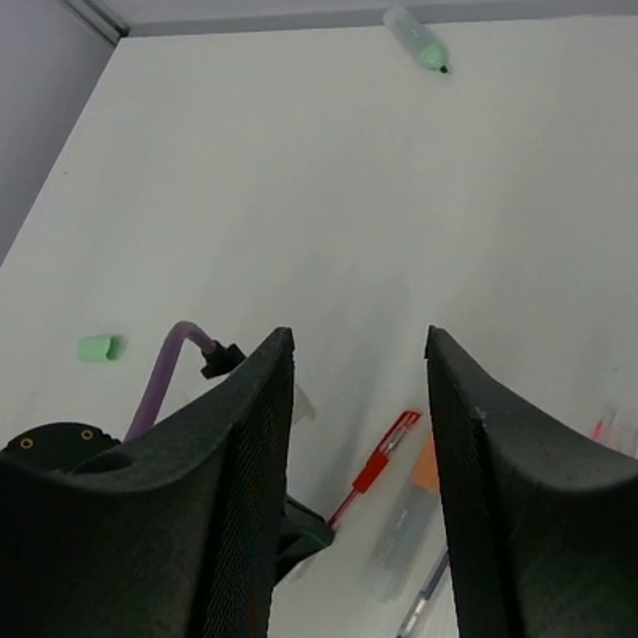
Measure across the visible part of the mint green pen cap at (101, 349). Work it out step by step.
True size ≈ 4.2 cm
Endpoints: (78, 349), (122, 349)
Size in the image = 122 - 78 = 44 px
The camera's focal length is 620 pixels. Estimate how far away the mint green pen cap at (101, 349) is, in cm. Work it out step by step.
Depth = focal length · true size / size in the image = 620 · 4.2 / 44 = 59.2 cm
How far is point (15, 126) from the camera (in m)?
0.758
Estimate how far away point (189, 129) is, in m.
0.660
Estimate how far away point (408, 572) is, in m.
0.385
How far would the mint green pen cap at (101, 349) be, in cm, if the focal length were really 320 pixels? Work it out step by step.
Depth = focal length · true size / size in the image = 320 · 4.2 / 44 = 30.5 cm
